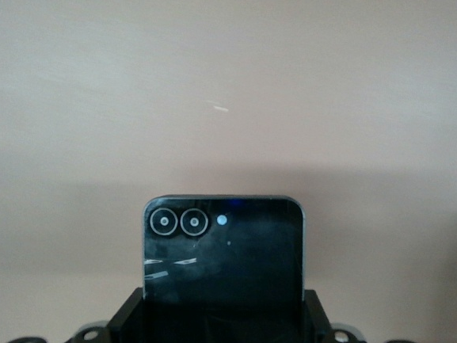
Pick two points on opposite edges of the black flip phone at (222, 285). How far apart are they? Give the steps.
Actual size ≈ 7.3 cm
Edge pixels: (144, 285), (302, 285)
Apparent size = 302 - 144 = 158 px
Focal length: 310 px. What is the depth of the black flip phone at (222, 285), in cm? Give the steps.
Distance from the camera = focal length * actual size / apparent size = 310 * 7.3 / 158 = 14.3 cm
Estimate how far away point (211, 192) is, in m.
0.290
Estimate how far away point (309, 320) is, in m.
0.130
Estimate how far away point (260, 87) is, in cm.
27.6
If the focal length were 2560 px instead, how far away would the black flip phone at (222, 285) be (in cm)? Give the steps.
Distance from the camera = focal length * actual size / apparent size = 2560 * 7.3 / 158 = 118.3 cm
